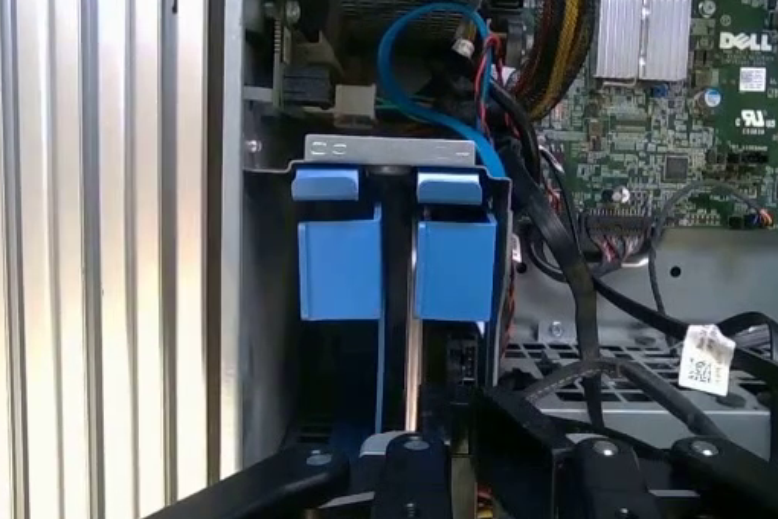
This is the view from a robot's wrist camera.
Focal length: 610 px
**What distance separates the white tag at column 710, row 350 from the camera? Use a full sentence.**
From where the picture was taken, the white tag at column 710, row 350 is about 155 millimeters away.

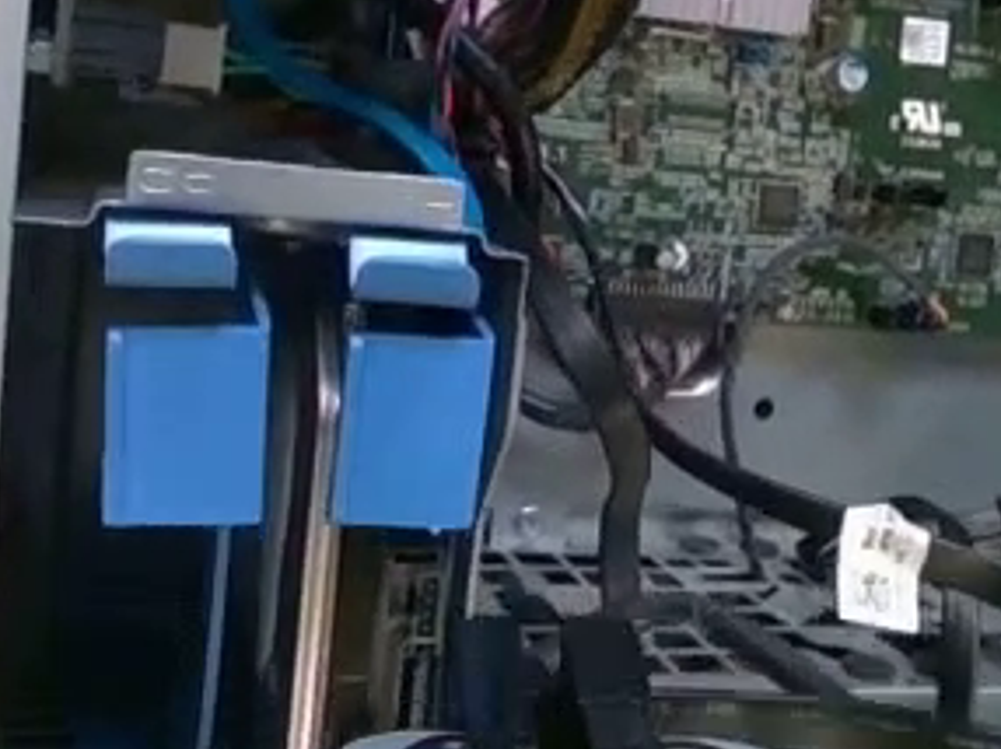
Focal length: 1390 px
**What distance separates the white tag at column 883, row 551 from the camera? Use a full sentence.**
From where the picture was taken, the white tag at column 883, row 551 is about 216 millimeters away.

